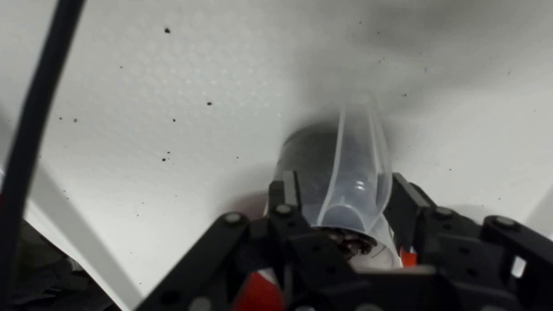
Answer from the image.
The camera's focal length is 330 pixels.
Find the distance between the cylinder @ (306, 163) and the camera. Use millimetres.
202 mm
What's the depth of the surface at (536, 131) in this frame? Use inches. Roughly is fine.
8 in
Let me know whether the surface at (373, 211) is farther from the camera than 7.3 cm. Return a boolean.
True
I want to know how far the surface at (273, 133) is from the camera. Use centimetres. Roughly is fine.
24 cm
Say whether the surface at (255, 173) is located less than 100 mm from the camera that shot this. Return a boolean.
False
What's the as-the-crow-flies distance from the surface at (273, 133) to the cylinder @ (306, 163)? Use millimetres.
46 mm
